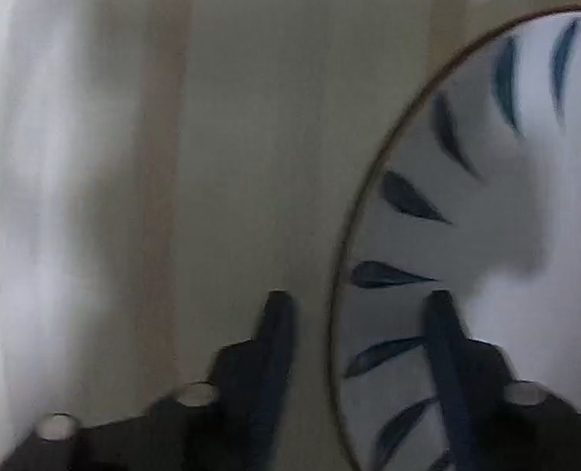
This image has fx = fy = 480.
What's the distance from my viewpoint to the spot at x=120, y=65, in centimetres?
The camera is 12.7 centimetres from the spot at x=120, y=65.
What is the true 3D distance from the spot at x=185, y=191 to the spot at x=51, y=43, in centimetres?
~6.4 centimetres
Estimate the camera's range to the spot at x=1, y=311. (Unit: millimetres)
130 millimetres or so.
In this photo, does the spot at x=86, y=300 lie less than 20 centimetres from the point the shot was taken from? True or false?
True
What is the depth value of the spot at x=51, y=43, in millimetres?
Somewhere near 124 millimetres.
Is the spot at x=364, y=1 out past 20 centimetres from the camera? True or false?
False
